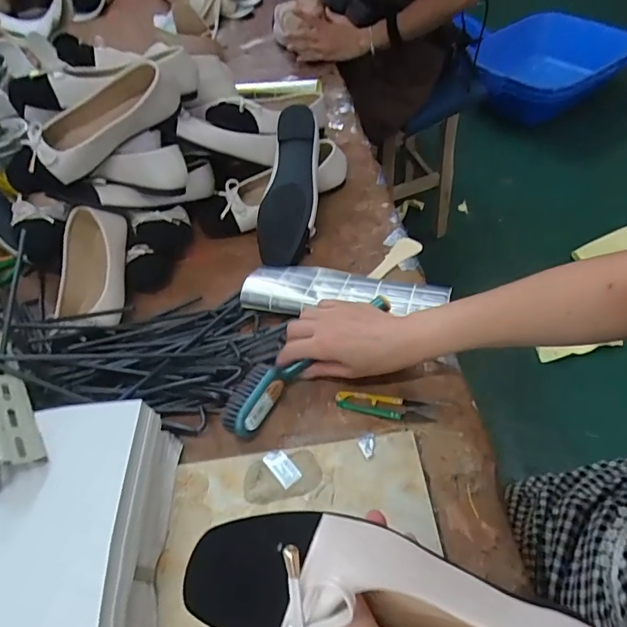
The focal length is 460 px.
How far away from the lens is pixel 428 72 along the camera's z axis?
1.131 metres

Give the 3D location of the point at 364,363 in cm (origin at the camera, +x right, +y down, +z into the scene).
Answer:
(5.1, 5.0, 45.8)

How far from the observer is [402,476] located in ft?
1.394

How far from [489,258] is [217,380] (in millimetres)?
1680

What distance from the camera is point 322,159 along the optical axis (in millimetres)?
698

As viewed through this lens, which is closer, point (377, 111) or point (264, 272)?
point (264, 272)

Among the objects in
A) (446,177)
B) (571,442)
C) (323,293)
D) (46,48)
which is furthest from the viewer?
(446,177)

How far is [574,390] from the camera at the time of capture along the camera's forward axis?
1.196 metres

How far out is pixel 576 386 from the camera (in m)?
1.194

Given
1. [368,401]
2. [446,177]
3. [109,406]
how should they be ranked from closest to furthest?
[109,406] → [368,401] → [446,177]

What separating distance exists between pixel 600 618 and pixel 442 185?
52.48 inches

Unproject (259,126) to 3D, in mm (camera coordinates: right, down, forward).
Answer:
(-81, -281, 687)

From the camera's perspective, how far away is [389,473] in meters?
0.426

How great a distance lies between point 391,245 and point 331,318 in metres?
0.216

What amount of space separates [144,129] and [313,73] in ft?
1.609

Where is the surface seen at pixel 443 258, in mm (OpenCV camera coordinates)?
(538, -228, 1891)

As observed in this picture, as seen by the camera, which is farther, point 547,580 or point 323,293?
point 323,293

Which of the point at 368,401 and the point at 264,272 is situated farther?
the point at 264,272

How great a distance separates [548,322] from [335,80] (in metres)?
0.758

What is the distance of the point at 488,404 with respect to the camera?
1.255 metres

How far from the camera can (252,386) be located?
0.473m

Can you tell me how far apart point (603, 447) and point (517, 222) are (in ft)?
3.138

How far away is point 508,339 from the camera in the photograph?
43.0 centimetres
